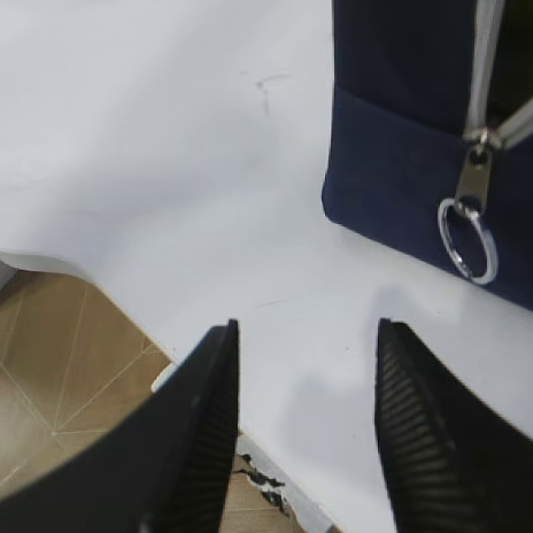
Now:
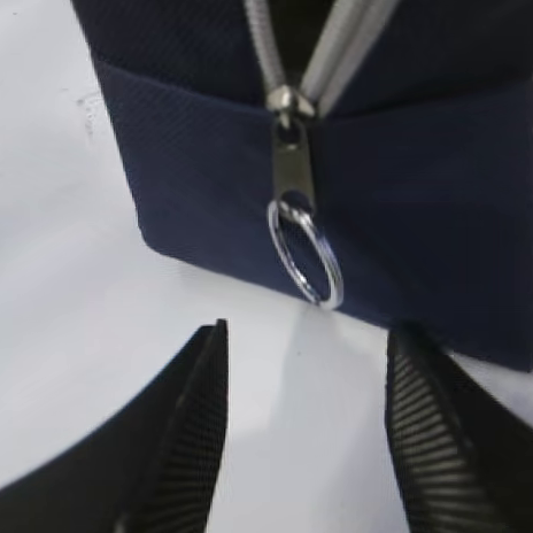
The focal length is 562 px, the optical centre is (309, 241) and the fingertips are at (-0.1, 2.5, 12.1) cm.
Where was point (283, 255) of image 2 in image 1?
[445, 238]
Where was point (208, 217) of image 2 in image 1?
[382, 202]
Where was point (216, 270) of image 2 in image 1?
[374, 239]
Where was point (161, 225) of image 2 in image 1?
[341, 200]
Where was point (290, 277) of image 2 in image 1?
[448, 256]
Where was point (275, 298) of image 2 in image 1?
[421, 266]
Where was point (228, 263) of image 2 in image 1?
[388, 235]
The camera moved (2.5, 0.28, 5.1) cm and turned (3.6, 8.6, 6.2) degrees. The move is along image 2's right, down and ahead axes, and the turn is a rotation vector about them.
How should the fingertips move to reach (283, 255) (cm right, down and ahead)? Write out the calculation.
In image 1: (445, 238)
Lens distortion: small
With the camera's turn undone = (445, 238) rotated by (-3.6, -8.6, -6.2) degrees = (359, 263)
Disparity in x = 359 - 283 = 76 px
Pixels from centre = 359 - 309 = 50 px
Depth = (focal length * move right - pixels from centre * move ahead) / disparity = (562 * 2.5 - 50 * 5.1) / 76 = (1405 - 255) / 76 = 1150 / 76 = 15.1 cm
Right of the camera = (x - centre x) * depth / focal length = (283 - 309) * 15.1 / 562 = -0.7 cm
Down from the camera = (y - centre y) * depth / focal length = (255 - 241) * 15.1 / 562 = 0.4 cm
Offset = (right, down, depth) - fingertips = (-0.7, 0.4, 15.1) - (-0.1, 2.5, 12.1) = (-0.6, -2.1, 3.0) cm
If I closed now, would that point be between the fingertips? no
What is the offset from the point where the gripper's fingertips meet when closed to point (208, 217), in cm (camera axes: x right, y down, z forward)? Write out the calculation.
In image 1: (382, 202)
Lens distortion: small
With the camera's turn undone = (382, 202) rotated by (-3.6, -8.6, -6.2) degrees = (295, 235)
Disparity in x = 295 - 208 = 87 px
Pixels from centre = 295 - 309 = -14 px
Depth = (focal length * move right - pixels from centre * move ahead) / disparity = (562 * 2.5 - (-14) * 5.1) / 87 = (1405 - (-71.4)) / 87 = 1476.4 / 87 = 17.0 cm
Right of the camera = (x - centre x) * depth / focal length = (208 - 309) * 17.0 / 562 = -3.1 cm
Down from the camera = (y - centre y) * depth / focal length = (217 - 241) * 17.0 / 562 = -0.7 cm
Offset = (right, down, depth) - fingertips = (-3.1, -0.7, 17.0) - (-0.1, 2.5, 12.1) = (-3.0, -3.2, 4.9) cm
If I closed now, would that point be between the fingertips? no
